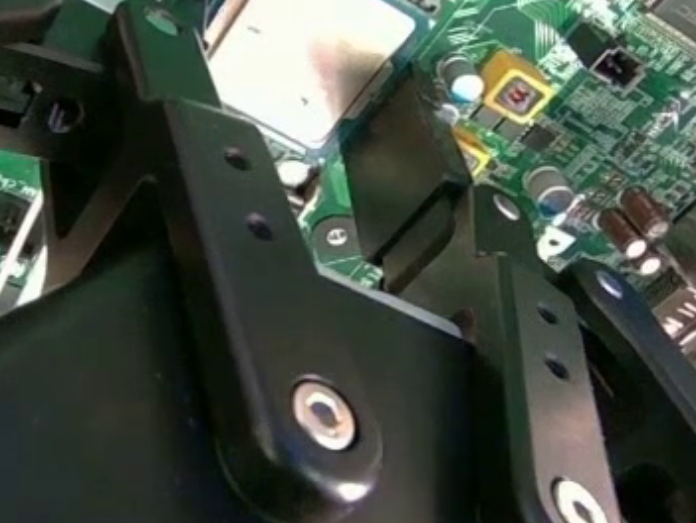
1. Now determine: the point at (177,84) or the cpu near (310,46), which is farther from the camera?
the cpu near (310,46)
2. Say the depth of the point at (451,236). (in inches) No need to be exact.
5 inches
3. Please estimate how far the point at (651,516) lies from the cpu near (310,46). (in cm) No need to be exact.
9 centimeters
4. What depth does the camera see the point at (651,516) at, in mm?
115 millimeters
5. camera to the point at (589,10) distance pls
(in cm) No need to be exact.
15 centimeters
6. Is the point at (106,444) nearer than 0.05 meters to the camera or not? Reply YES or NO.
NO
